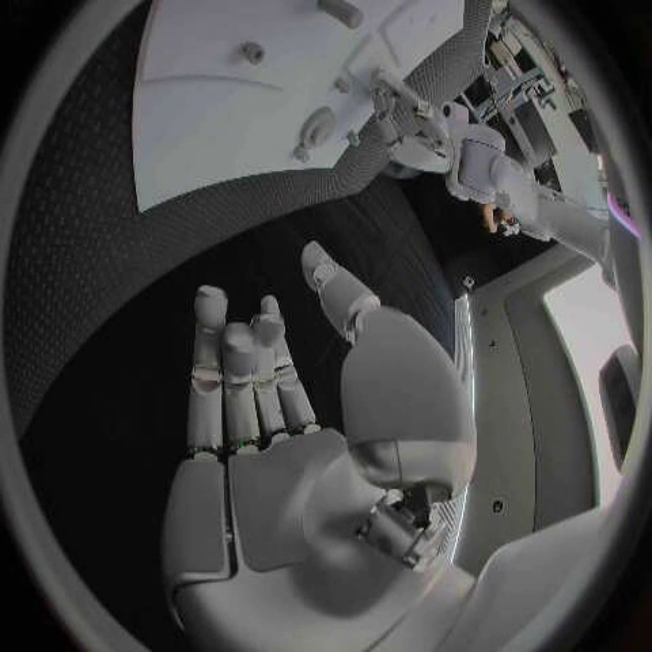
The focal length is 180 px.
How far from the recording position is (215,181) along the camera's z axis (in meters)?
0.174

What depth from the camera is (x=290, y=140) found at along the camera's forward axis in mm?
209

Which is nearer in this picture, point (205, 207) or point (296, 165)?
point (205, 207)

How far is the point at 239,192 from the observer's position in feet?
0.756

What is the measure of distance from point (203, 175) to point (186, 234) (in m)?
0.083

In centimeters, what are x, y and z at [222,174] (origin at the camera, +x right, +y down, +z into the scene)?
(-12.1, -14.7, 17.3)

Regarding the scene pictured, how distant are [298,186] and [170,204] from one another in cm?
27.0

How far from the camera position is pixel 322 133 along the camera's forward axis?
0.211 metres

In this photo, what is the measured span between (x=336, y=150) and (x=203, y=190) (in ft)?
0.913

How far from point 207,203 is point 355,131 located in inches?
12.04

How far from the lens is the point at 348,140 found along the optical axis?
0.962 ft

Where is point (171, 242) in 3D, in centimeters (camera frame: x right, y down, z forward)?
(-20.2, -9.0, 18.7)

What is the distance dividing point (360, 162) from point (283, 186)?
305 millimetres

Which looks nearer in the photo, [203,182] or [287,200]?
[203,182]

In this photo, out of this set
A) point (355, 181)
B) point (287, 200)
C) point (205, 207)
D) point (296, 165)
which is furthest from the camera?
point (355, 181)

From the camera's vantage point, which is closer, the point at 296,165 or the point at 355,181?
the point at 296,165

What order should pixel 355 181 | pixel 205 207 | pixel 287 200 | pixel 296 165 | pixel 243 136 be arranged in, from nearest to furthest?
pixel 243 136 < pixel 205 207 < pixel 296 165 < pixel 287 200 < pixel 355 181

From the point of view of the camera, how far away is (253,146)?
0.565 ft

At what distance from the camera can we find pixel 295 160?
26.0 centimetres

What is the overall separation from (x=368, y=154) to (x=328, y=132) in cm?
31.7

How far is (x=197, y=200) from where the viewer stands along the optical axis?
0.177 meters

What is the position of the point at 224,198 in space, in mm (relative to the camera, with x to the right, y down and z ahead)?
(-139, -146, 216)

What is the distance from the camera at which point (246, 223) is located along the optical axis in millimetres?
312
